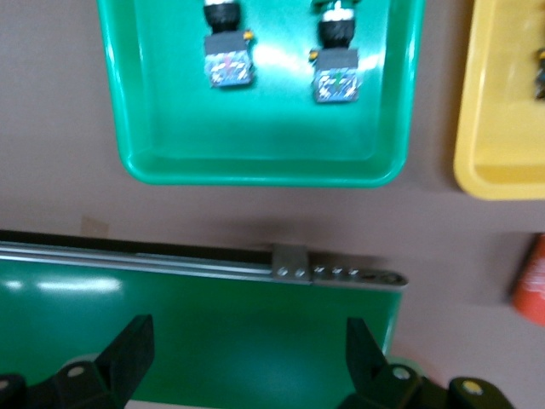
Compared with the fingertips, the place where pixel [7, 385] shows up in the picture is lower.
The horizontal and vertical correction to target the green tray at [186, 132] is 0.071 m to the left and 0.111 m up.
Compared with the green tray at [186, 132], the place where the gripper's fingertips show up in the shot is lower.
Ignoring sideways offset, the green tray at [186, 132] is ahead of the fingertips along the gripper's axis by 0.160 m.
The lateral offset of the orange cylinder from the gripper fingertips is 0.271 m to the right.
